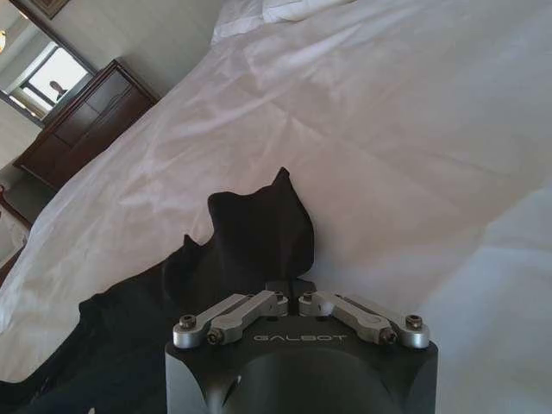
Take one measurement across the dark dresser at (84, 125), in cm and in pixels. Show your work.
Real span ≈ 113.9 cm
Edge pixels: (32, 174), (135, 79)
Span in pixels = √((135 − 32)² + (174 − 79)²) = 140 px
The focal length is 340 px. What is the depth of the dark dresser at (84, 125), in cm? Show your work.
Depth = focal length × real span / span in pixels = 340 × 113.9 / 140 = 276.6 cm
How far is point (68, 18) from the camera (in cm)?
274.7
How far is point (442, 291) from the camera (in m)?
0.163
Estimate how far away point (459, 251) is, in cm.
16.9
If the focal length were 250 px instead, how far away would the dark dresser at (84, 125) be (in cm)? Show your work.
Depth = focal length × real span / span in pixels = 250 × 113.9 / 140 = 203.4 cm
